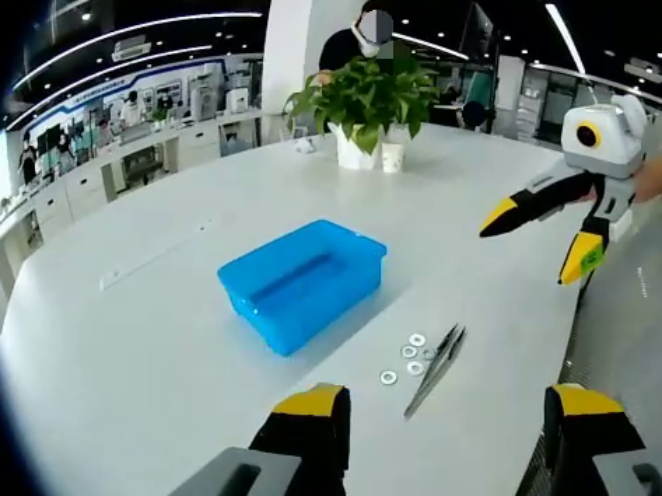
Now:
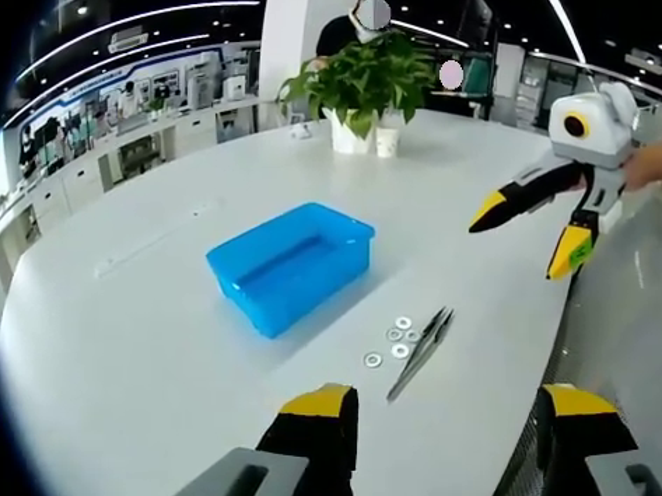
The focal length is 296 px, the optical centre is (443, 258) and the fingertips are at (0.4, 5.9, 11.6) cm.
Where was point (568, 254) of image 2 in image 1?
[580, 259]
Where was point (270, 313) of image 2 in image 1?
[284, 331]
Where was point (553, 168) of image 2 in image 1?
[564, 177]
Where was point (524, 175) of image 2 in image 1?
[535, 183]
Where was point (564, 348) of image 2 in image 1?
[574, 360]
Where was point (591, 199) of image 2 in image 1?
[602, 207]
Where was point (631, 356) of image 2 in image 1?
[640, 368]
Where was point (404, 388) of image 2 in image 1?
[419, 405]
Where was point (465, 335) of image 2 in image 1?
[477, 351]
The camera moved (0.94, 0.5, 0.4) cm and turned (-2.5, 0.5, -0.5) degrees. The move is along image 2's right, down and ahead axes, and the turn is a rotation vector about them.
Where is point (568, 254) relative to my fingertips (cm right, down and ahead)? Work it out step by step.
In image 1: (580, 259)
Lens distortion: small
Without the rotation = (580, 259) rotated by (2.5, -0.5, 0.5) degrees = (577, 247)
Disparity in x = 577 - 568 = 9 px, too small to triangulate
Depth by eye ≈ 22.0 cm
Right of the camera ≈ 10.0 cm
Down from the camera ≈ -0.3 cm
Offset = (right, down, depth) - fingertips = (10.0, -0.3, 22.0) - (0.4, 5.9, 11.6) = (9.6, -6.2, 10.4) cm
Is that point where the fingertips would close? no
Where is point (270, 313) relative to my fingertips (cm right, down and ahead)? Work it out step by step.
In image 1: (284, 331)
Lens distortion: too large to triangulate
Depth by eye ≈ 22.6 cm
Right of the camera ≈ -15.2 cm
Down from the camera ≈ 4.9 cm
Offset = (right, down, depth) - fingertips = (-15.2, 4.9, 22.6) - (0.4, 5.9, 11.6) = (-15.6, -1.0, 11.0) cm
Is that point where the fingertips would close? no
